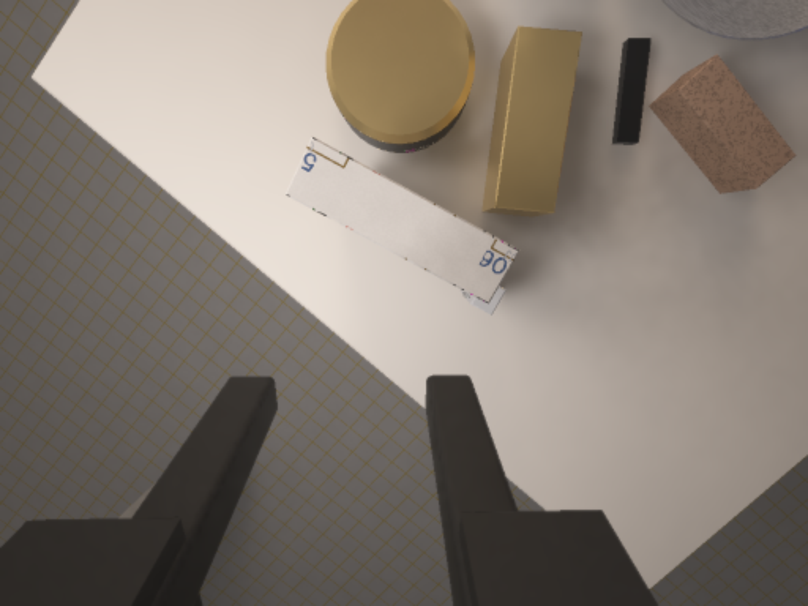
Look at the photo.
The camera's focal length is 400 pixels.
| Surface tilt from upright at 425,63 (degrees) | 90 deg |
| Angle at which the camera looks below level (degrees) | 80 deg |
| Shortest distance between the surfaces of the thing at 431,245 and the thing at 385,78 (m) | 0.023 metres |
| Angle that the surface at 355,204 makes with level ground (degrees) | 0 deg |
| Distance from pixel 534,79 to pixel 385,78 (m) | 0.081 metres |
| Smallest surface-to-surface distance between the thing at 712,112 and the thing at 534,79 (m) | 0.063 metres |
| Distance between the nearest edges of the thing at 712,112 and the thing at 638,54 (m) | 0.006 metres |
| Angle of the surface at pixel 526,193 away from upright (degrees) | 90 deg |
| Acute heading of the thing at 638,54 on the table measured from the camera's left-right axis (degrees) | 89 deg |
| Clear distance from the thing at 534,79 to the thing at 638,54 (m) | 0.041 metres |
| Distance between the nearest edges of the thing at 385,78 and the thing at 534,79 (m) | 0.018 metres |
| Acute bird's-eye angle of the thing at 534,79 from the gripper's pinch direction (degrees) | 85 deg |
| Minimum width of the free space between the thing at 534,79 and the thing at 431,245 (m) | 0.021 metres |
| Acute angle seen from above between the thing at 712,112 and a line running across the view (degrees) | 47 deg |
